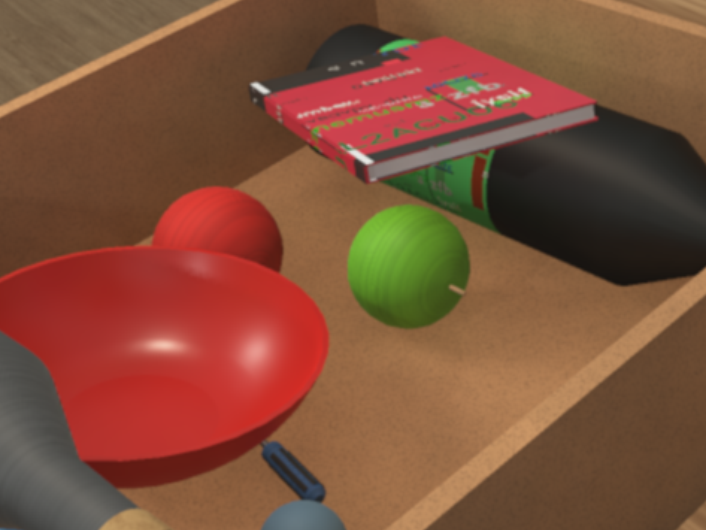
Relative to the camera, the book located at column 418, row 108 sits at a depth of 0.738 meters.
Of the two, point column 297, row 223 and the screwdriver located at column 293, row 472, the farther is point column 297, row 223.
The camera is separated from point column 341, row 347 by 0.772 meters.
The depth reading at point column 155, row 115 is 0.856 meters.
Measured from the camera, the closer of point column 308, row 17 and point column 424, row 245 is point column 424, row 245.
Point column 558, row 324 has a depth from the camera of 0.764 meters.
